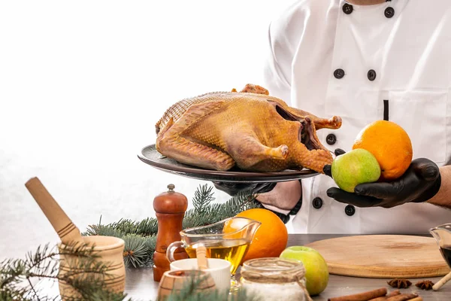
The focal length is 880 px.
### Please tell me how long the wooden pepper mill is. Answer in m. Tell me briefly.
About 0.16 m, I think.

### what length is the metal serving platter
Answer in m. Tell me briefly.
It comes to about 0.29 m.

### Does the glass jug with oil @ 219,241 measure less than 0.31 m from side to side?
Yes

